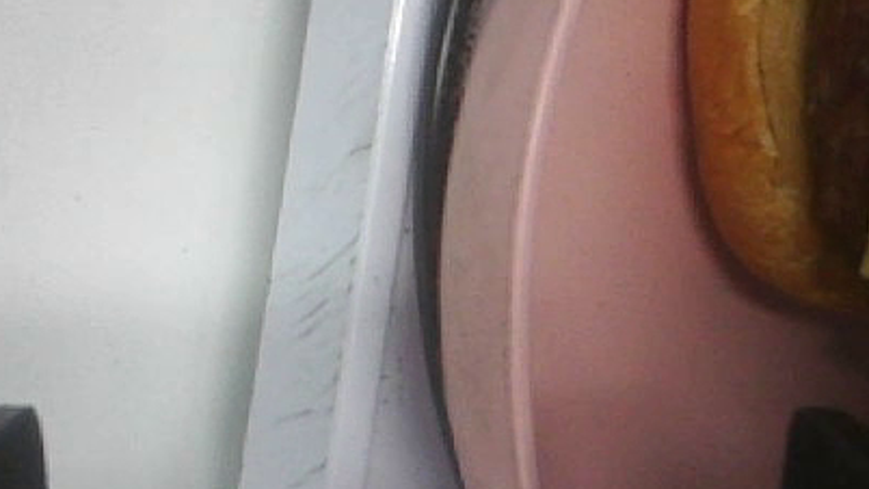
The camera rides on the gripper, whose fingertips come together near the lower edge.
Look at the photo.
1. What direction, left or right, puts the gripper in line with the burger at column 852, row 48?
right
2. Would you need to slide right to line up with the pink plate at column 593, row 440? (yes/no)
yes
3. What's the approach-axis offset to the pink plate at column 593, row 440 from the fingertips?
7.0cm
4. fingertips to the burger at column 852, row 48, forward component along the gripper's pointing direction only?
7.9cm
